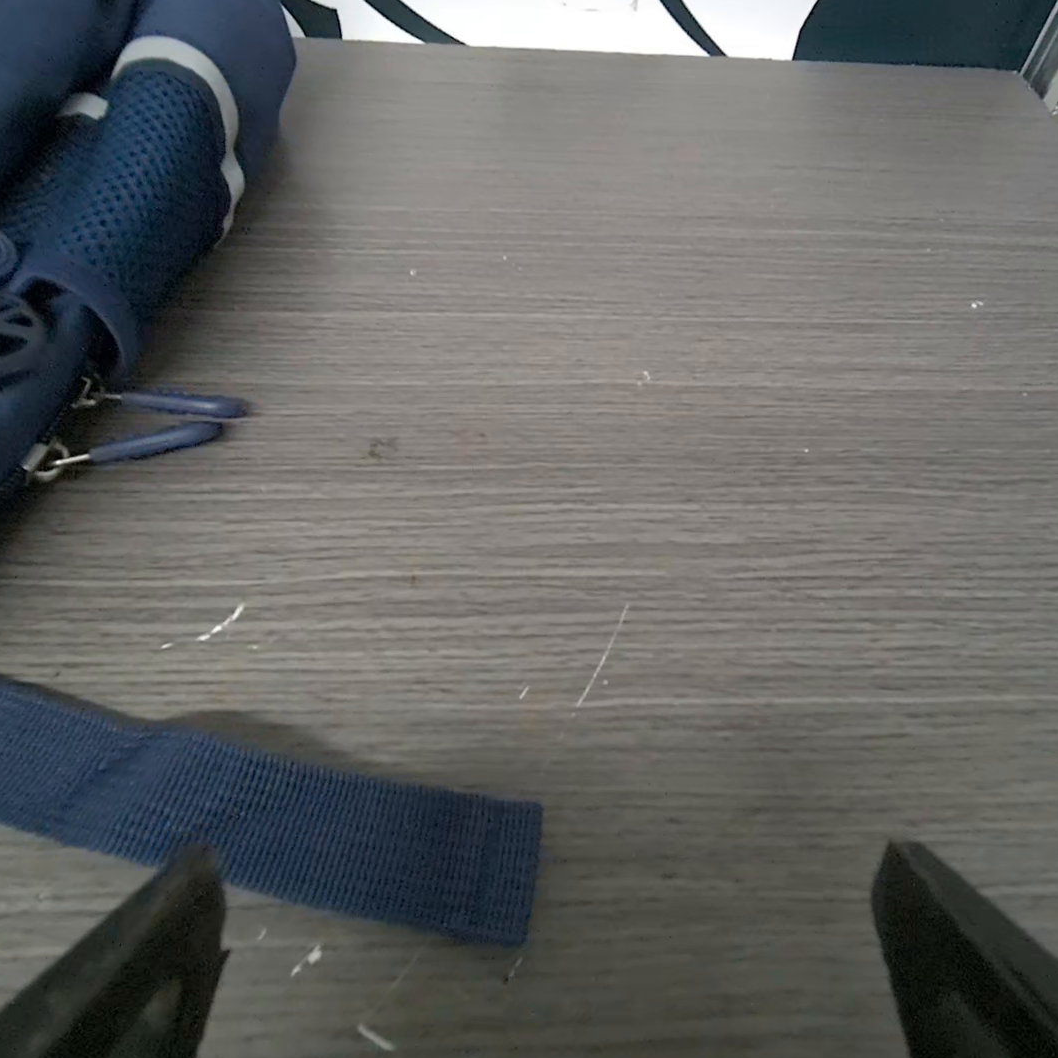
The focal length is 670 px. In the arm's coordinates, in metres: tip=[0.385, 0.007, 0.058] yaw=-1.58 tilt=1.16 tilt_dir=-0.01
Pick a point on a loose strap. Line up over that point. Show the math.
Loose strap: pixel (262, 823)
Going straight down, the gripper lands at: (572, 929)
Error right in the picture: about -0.063 m
Error up in the picture: about 0.015 m
Picture right, in the arm's axes = (cos(yaw), sin(yaw)) = (cos(-1.58), sin(-1.58)) = (-0.009, -1.000)
Picture up, in the arm's axes = (-sin(yaw), cos(yaw)) = (1.000, -0.009)
Move = error right * picture right + error up * picture up = -0.063 * (-0.009, -1.000) + 0.015 * (1.000, -0.009) = (0.016, 0.063) m
Target = tip + move = (0.385, 0.007) + (0.016, 0.063) = (0.401, 0.070) m
Length of the move = sqrt(0.016^2 + 0.063^2) = 0.065 m
Lined up before the move (within 0.02 m)? 0.065 >= 0.02, so no
